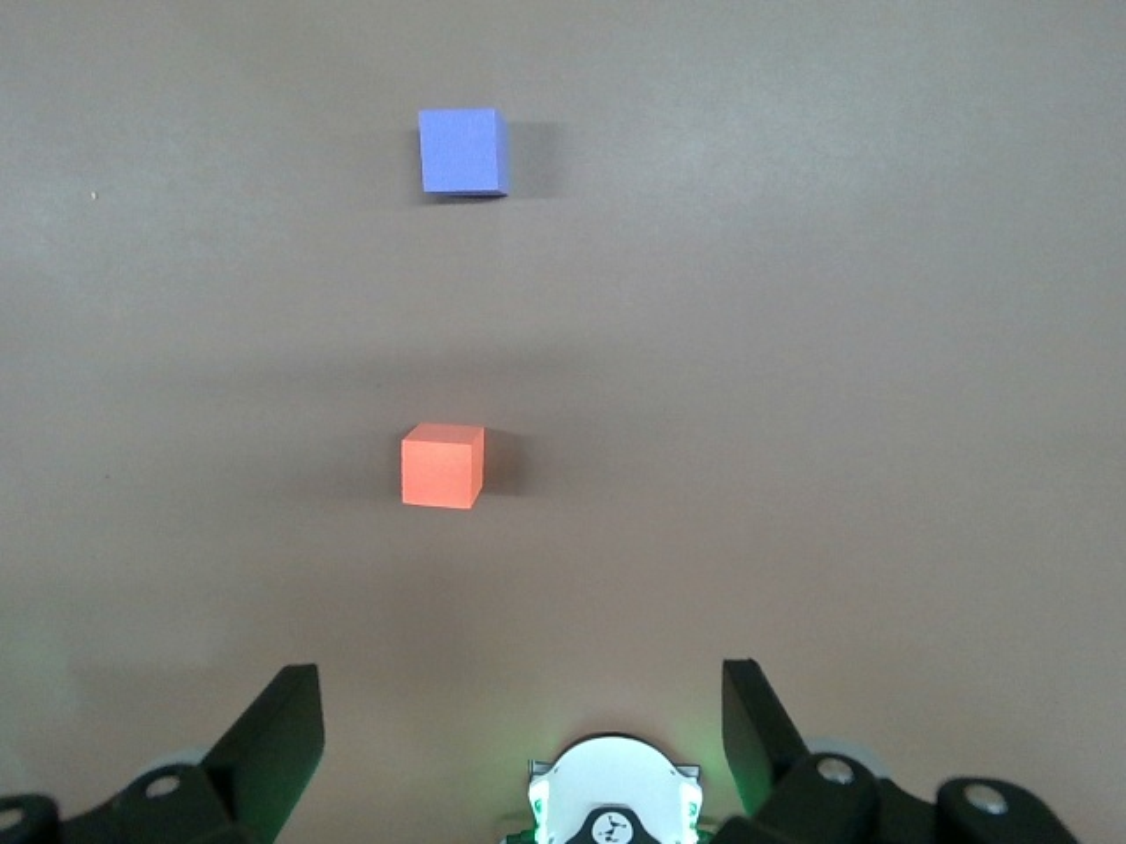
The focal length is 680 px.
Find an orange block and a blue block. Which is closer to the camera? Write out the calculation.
Orange block: pixel (444, 456), depth ~ 59.8 cm
Blue block: pixel (463, 139), depth ~ 52.4 cm
Compare the depths: 52.4 < 59.8
Answer: blue block
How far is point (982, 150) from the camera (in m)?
0.558
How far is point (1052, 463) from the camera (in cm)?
62.5
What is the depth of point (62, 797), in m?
0.813
